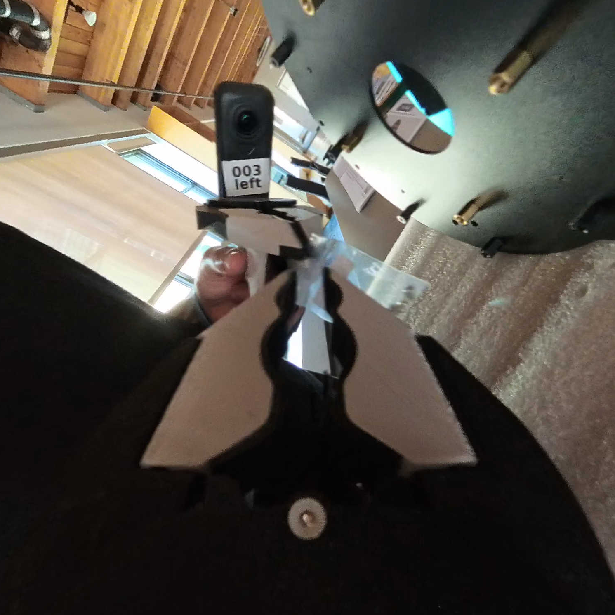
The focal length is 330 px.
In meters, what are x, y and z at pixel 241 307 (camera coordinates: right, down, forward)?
(-0.022, 0.000, 0.109)

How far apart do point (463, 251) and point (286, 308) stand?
11.6 cm

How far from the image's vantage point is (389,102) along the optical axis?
171 millimetres

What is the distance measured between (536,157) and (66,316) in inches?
10.37

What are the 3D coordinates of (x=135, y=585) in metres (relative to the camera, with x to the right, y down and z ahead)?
(-0.023, 0.037, 0.045)

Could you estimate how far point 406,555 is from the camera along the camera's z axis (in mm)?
47

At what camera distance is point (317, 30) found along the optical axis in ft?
0.423

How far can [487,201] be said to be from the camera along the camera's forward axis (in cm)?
13.7

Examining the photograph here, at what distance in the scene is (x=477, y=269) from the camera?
167 mm

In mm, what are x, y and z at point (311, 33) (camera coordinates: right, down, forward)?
(1, -111, 133)

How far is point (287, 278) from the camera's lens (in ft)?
0.407

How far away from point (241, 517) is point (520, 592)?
0.040 metres

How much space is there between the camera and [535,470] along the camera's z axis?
2.42 inches

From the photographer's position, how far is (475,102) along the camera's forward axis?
103mm

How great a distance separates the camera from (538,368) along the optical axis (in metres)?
0.116

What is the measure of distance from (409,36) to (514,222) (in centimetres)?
8.0
